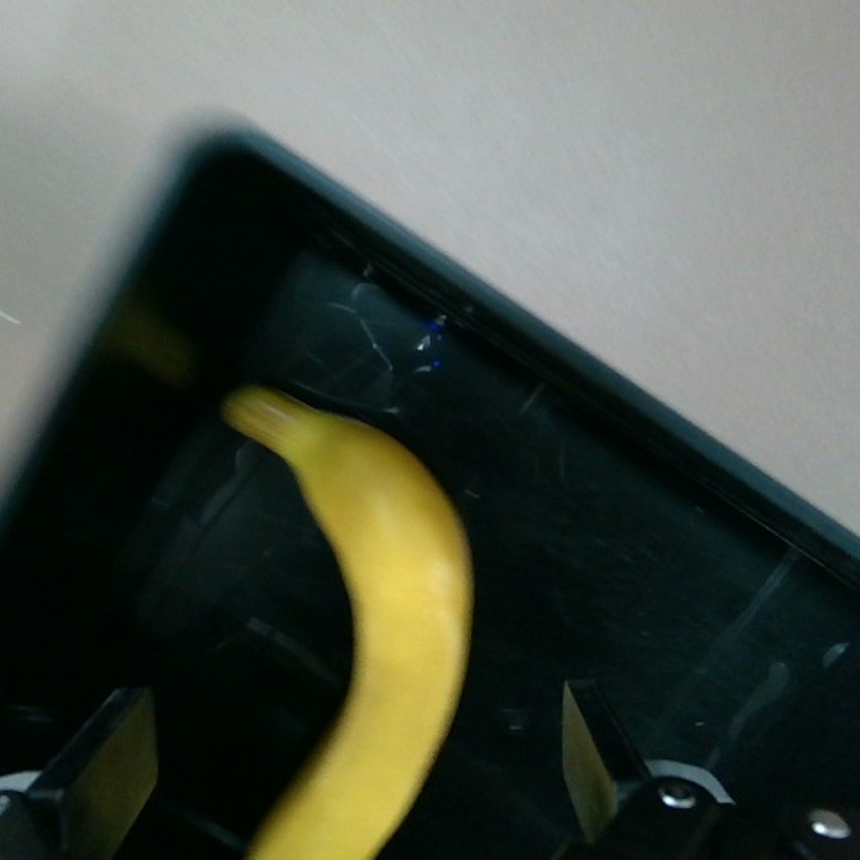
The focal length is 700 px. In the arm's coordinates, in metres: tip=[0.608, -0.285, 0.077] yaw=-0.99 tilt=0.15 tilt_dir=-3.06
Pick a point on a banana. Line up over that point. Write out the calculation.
Banana: at (391, 527)
Spot straight below the gripper: (384, 605)
Gap right in the picture ≈ 0.002 m
Gap up in the picture ≈ 0.024 m
Picture right, in the arm's axes = (cos(yaw), sin(yaw)) = (cos(-0.99), sin(-0.99)) = (0.549, -0.836)
Picture up, in the arm's axes = (-sin(yaw), cos(yaw)) = (0.836, 0.549)
Move = gap right × picture right + gap up × picture up = 0.002 × (0.549, -0.836) + 0.024 × (0.836, 0.549) = (0.021, 0.012) m
Goal = tip + move = (0.608, -0.285) + (0.021, 0.012) = (0.629, -0.273) m
Distance to move = √(0.021² + 0.012²) = 0.024 m
Lined up before the move (within 0.02 m)? 0.024 ≥ 0.02, so no
